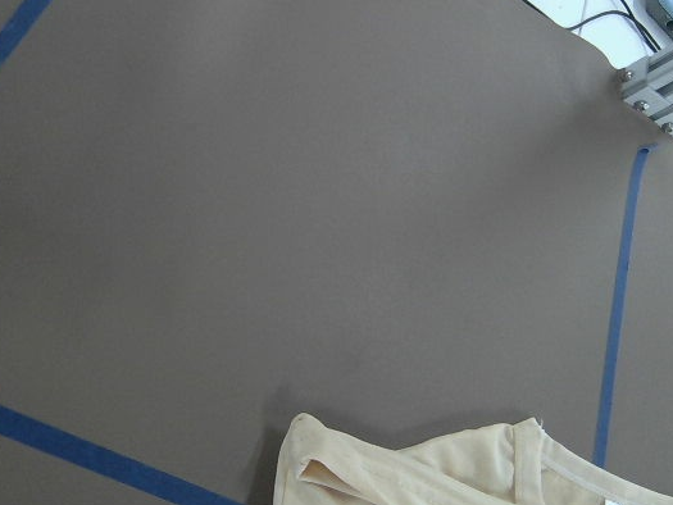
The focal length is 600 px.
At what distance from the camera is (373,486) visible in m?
0.296

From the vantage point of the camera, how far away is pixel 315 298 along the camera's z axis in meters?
0.313

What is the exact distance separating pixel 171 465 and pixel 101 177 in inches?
5.36

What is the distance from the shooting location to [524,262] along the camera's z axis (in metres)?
0.386

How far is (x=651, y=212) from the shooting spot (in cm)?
45.8

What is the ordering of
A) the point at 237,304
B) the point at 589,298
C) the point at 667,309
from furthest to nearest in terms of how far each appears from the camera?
the point at 667,309 → the point at 589,298 → the point at 237,304

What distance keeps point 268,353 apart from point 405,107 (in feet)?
0.591

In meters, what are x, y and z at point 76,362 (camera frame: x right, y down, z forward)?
(-0.112, 0.047, 0.253)

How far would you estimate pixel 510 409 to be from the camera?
0.351 meters

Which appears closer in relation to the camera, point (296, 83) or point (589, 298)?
point (296, 83)

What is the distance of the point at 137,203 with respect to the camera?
283 millimetres

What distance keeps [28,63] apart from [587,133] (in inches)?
14.73

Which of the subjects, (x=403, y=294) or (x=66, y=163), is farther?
(x=403, y=294)

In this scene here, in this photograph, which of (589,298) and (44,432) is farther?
(589,298)

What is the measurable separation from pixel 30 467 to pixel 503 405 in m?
0.246

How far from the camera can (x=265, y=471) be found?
279 mm

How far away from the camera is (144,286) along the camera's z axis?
0.274 meters

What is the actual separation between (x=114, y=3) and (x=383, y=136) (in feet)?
0.546

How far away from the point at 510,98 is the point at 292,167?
184 millimetres

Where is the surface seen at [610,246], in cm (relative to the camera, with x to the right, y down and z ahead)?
(19.2, -0.4, 42.7)

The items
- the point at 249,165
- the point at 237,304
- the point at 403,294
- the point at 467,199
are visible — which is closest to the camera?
the point at 237,304

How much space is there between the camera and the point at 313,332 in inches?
12.10

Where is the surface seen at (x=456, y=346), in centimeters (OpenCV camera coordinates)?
(6.9, 5.4, 34.6)
